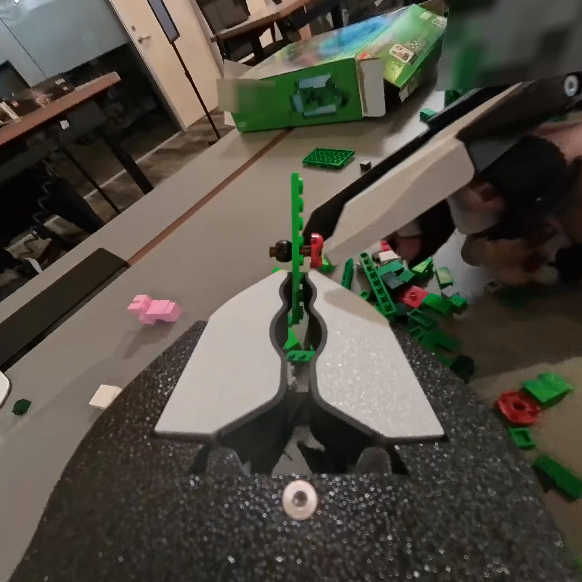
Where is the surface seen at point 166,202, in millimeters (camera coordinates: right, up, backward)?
(-196, 140, -471)

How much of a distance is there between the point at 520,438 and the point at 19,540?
0.29m

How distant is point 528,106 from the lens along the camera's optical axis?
9.2cm

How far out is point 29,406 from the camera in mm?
262

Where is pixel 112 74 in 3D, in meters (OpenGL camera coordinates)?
(-0.774, 0.937, -1.311)

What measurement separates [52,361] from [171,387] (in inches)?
11.91

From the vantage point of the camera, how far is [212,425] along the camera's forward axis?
0.213 ft

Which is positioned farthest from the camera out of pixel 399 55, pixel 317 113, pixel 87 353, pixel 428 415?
pixel 317 113

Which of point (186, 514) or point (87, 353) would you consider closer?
point (186, 514)

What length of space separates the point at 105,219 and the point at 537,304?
10.109ft

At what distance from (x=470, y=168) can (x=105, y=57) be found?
4287 mm

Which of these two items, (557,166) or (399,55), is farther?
(399,55)

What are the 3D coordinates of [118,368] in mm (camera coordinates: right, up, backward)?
(-149, -66, -256)

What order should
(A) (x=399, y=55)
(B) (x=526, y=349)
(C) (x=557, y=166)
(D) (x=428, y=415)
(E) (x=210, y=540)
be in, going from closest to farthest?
1. (E) (x=210, y=540)
2. (D) (x=428, y=415)
3. (C) (x=557, y=166)
4. (B) (x=526, y=349)
5. (A) (x=399, y=55)

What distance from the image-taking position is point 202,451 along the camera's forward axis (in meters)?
0.06

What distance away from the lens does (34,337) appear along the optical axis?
33.5 cm

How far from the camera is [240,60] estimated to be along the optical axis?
2488 mm

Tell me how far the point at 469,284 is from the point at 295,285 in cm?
13.7

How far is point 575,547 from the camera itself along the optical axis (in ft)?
0.35

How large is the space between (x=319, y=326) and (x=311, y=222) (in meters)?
0.07

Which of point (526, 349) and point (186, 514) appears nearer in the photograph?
point (186, 514)

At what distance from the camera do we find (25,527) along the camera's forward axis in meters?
0.19

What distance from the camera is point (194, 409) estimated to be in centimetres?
6.8
